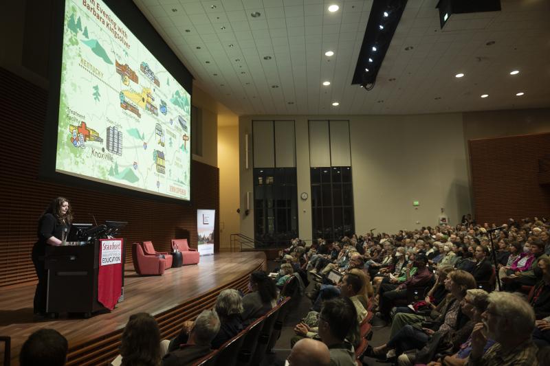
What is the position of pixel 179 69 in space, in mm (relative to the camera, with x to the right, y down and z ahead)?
(-2760, -3284, 10680)

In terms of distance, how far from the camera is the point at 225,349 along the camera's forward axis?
210 cm

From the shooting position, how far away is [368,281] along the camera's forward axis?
419 cm

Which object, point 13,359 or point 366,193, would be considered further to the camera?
point 366,193

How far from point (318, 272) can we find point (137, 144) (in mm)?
4589

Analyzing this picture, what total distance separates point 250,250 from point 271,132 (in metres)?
5.19

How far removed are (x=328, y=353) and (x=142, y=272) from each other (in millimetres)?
6866

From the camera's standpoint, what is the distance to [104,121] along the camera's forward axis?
5242mm

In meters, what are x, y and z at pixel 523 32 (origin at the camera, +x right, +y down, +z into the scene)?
(6.19, -3.75, 9.25)

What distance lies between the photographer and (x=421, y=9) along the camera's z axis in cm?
817

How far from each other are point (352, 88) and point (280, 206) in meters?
5.88

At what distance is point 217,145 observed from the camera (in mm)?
17125

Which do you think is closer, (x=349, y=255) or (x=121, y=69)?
(x=121, y=69)

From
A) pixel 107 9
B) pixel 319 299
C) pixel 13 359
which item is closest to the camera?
pixel 13 359

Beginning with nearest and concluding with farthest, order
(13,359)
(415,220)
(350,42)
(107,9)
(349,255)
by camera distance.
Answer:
(13,359)
(107,9)
(349,255)
(350,42)
(415,220)

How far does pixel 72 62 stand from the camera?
4.55 m

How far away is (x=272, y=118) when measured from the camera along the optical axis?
16.2 meters

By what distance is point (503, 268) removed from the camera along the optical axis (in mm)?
5500

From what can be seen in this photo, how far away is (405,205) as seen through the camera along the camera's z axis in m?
16.0

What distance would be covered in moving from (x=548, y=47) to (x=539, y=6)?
109 inches

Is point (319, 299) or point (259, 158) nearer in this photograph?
point (319, 299)

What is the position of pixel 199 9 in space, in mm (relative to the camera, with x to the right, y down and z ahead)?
(-1651, -3816, 8141)

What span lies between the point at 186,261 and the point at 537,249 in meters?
7.73
